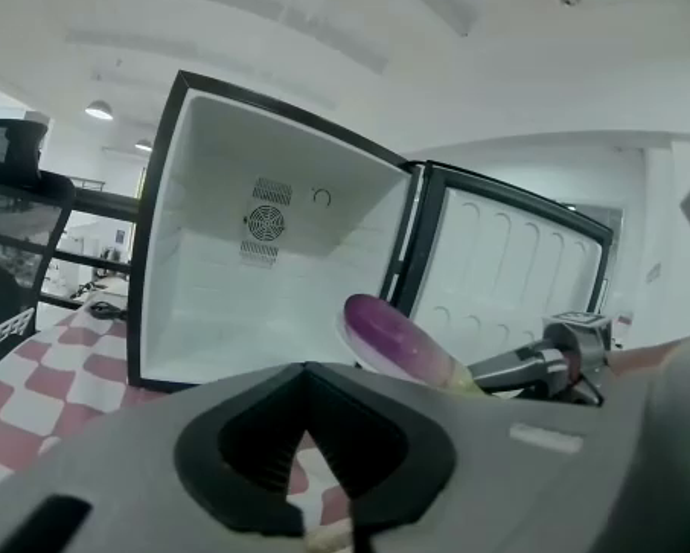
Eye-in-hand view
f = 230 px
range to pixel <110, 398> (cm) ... 22.7
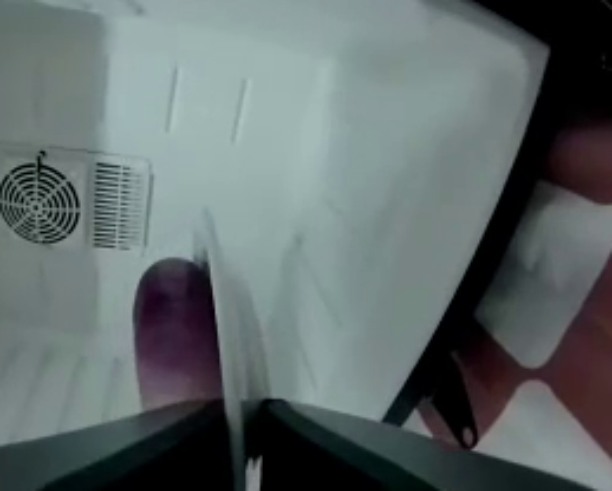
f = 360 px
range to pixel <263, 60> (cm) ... 28.5
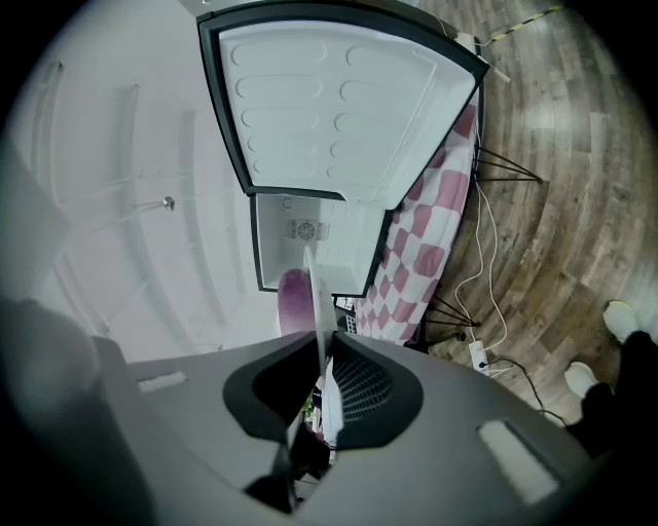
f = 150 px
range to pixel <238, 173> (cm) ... 33.6
